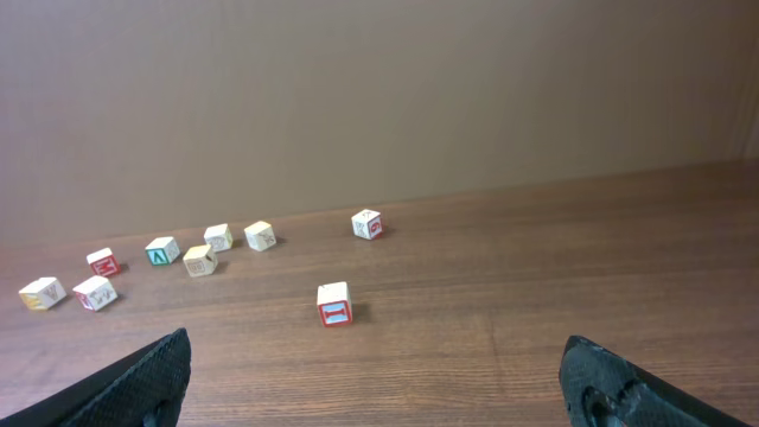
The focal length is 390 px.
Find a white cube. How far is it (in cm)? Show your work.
Location: (43, 292)
Opposite edges: (34, 281), (51, 306)
Span in pixels = √((51 − 34)² + (306 − 281)²) = 30 px
Actual span ≈ 3.8 cm
Depth = focal length × actual span / span in pixels = 390 × 3.8 / 30 = 49.4 cm
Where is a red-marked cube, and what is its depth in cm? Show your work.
Location: (333, 297)
Opposite edges: (331, 283), (338, 325)
Span in pixels = √((338 − 331)² + (325 − 283)²) = 43 px
Actual span ≈ 4.2 cm
Depth = focal length × actual span / span in pixels = 390 × 4.2 / 43 = 38.1 cm
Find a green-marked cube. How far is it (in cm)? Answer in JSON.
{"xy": [161, 249], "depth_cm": 55.1}
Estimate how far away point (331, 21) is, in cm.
52.7
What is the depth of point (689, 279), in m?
0.369
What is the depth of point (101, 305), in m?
0.481
